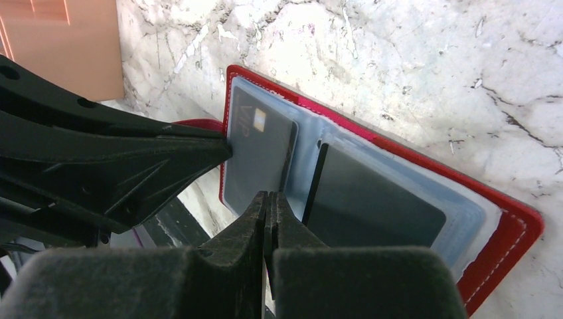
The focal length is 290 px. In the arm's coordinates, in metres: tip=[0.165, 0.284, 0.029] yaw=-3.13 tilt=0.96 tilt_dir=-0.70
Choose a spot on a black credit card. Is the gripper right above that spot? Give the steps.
Black credit card: at (364, 212)
Going straight down, the gripper lands at: (295, 187)
Gap right in the picture ≈ 0.048 m
Gap up in the picture ≈ 0.005 m, ignoring height (the point only appears below the landing spot because of the viewpoint)
Picture right, in the arm's axes = (cos(yaw), sin(yaw)) = (cos(-3.13), sin(-3.13)) = (-1.000, -0.012)
Picture up, in the arm's axes = (-sin(yaw), cos(yaw)) = (0.012, -1.000)
Move = gap right × picture right + gap up × picture up = 0.048 × (-1.000, -0.012) + 0.005 × (0.012, -1.000) = (-0.048, -0.006) m
Goal = tip + move = (0.165, 0.284) + (-0.048, -0.006) = (0.117, 0.278) m
Distance to move = √((-0.048)² + (-0.006)²) = 0.048 m
Lined up (within 0.02 m)? 0.048 ≥ 0.02, so no
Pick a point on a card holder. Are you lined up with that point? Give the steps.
Card holder: at (362, 186)
Going straight down, the gripper lands at: (295, 187)
Gap right in the picture ≈ 0.046 m
Gap up in the picture ≈ 0.016 m
Picture right, in the arm's axes = (cos(yaw), sin(yaw)) = (cos(-3.13), sin(-3.13)) = (-1.000, -0.012)
Picture up, in the arm's axes = (-sin(yaw), cos(yaw)) = (0.012, -1.000)
Move = gap right × picture right + gap up × picture up = 0.046 × (-1.000, -0.012) + 0.016 × (0.012, -1.000) = (-0.046, -0.017) m
Goal = tip + move = (0.165, 0.284) + (-0.046, -0.017) = (0.119, 0.267) m
Distance to move = √((-0.046)² + (-0.017)²) = 0.049 m
Lined up (within 0.02 m)? 0.049 ≥ 0.02, so no
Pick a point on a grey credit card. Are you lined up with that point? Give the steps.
Grey credit card: at (263, 131)
Going straight down, the gripper lands at: (295, 187)
Gap right in the picture ≈ -0.018 m
Gap up in the picture ≈ 0.030 m
Picture right, in the arm's axes = (cos(yaw), sin(yaw)) = (cos(-3.13), sin(-3.13)) = (-1.000, -0.012)
Picture up, in the arm's axes = (-sin(yaw), cos(yaw)) = (0.012, -1.000)
Move = gap right × picture right + gap up × picture up = -0.018 × (-1.000, -0.012) + 0.030 × (0.012, -1.000) = (0.018, -0.030) m
Goal = tip + move = (0.165, 0.284) + (0.018, -0.030) = (0.183, 0.254) m
Distance to move = √(0.018² + (-0.030)²) = 0.035 m
Lined up (within 0.02 m)? 0.035 ≥ 0.02, so no
